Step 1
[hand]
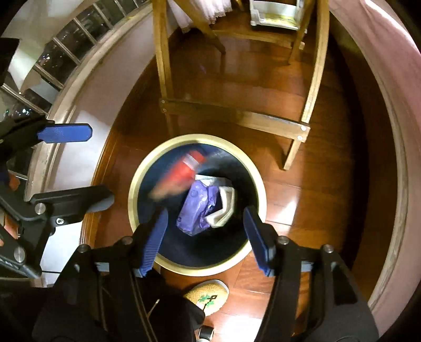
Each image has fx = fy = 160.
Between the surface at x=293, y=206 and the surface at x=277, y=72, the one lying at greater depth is the surface at x=277, y=72.
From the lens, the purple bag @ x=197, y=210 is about 0.382 m away.
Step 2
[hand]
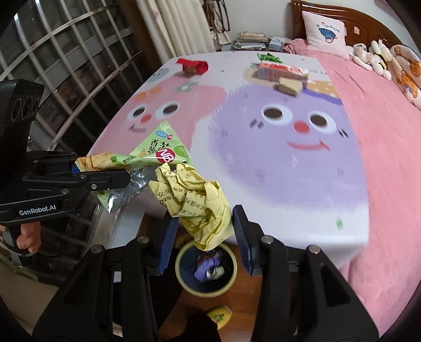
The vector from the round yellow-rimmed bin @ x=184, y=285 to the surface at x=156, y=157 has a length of 0.604 m.
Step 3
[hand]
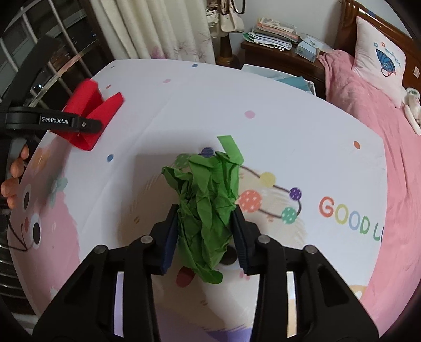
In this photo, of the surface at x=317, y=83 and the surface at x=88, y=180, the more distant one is the surface at x=317, y=83.
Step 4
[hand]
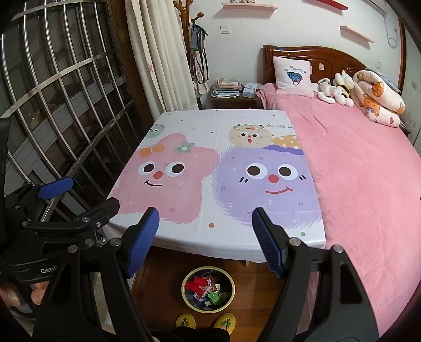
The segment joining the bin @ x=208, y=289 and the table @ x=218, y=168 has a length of 0.623 m.
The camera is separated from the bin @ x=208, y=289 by 0.641 m.
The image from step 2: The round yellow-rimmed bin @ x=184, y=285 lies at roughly 0.503 m from the camera.
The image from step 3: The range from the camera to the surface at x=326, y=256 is 0.103 m.
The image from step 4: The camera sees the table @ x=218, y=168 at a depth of 0.538 m.
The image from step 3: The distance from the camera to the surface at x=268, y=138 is 0.164 m.
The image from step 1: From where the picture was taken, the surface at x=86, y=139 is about 0.130 m away.
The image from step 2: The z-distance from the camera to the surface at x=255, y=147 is 0.277 m.
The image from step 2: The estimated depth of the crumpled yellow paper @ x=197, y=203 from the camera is 0.103 m.
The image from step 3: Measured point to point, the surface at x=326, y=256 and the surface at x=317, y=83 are 0.830 m apart.
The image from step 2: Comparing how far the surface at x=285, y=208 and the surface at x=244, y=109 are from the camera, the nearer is the surface at x=285, y=208.
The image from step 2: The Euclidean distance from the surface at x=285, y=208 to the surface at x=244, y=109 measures 0.231 m.
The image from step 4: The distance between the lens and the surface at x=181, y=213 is 0.436 m.
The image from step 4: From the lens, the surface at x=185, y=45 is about 1.072 m away.
